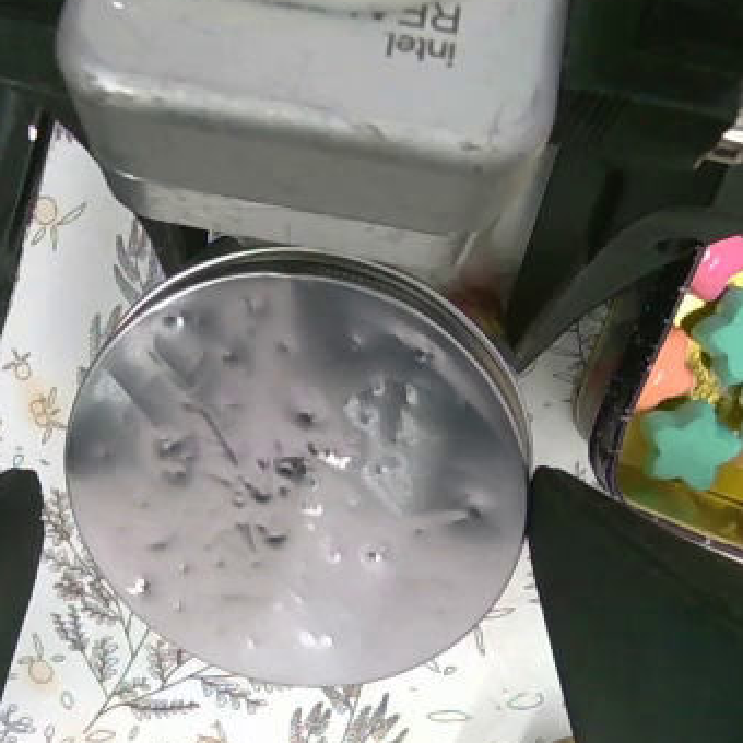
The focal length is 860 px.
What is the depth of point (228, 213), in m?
0.086
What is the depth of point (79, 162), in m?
0.257
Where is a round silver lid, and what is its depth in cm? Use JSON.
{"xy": [298, 435], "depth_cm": 14.9}
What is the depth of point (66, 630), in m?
0.295
